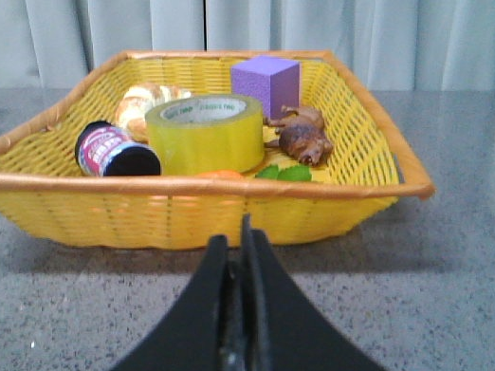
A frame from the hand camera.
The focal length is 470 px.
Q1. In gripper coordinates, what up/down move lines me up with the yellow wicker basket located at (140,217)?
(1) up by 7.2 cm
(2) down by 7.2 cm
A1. 2

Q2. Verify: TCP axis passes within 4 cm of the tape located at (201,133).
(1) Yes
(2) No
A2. 2

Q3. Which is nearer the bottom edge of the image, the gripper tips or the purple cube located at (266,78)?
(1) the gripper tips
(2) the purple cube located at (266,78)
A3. 1

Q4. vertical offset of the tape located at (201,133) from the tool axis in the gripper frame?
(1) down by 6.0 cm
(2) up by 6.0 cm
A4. 1

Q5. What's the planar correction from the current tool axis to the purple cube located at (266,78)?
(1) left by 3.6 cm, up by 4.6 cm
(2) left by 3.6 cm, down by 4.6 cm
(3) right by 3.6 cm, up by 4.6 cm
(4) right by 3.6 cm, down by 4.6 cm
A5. 4

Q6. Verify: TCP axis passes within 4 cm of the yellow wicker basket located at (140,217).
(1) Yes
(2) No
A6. 2

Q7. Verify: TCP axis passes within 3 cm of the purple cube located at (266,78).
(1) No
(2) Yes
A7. 1

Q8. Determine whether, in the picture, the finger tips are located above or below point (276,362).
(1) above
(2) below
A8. 1

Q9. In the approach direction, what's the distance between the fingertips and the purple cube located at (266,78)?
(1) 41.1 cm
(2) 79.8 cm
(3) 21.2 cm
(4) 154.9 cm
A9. 1

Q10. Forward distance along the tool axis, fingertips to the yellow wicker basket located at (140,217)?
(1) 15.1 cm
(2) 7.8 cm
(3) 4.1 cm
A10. 1

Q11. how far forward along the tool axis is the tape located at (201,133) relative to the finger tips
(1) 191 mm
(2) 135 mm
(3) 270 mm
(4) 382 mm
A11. 3

